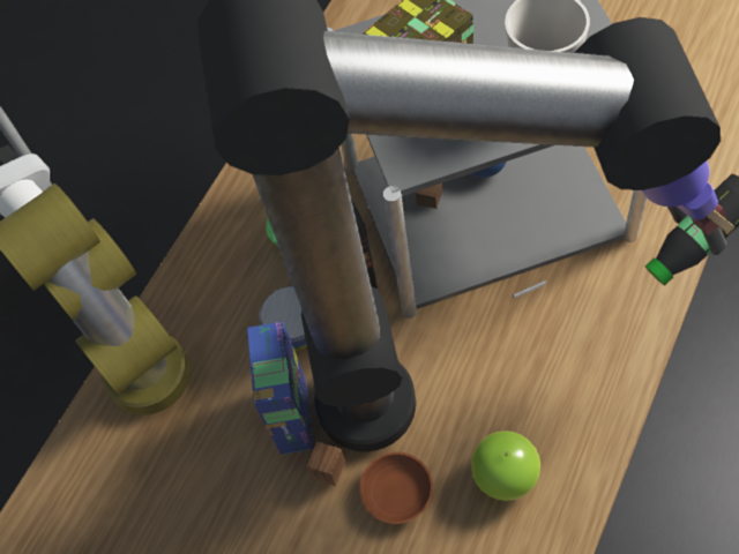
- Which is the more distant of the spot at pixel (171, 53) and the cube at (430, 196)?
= spot at pixel (171, 53)
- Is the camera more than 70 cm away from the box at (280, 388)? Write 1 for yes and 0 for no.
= 1
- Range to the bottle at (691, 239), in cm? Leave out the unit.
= 107
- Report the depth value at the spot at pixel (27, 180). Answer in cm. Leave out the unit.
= 124
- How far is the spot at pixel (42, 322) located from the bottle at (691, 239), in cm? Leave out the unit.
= 173
